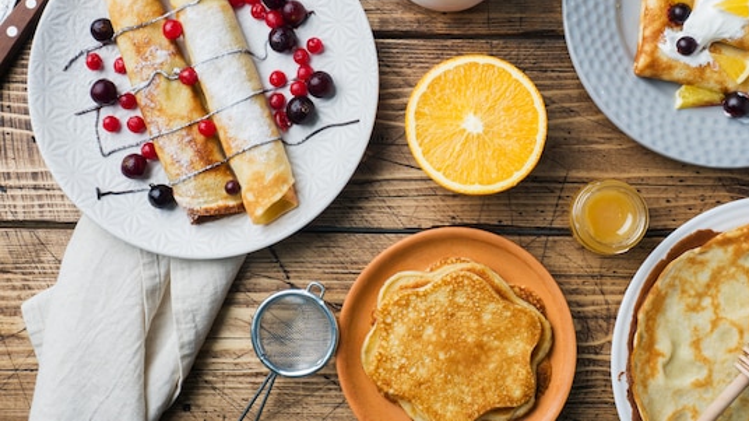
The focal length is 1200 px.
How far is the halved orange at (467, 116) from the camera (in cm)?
68.7
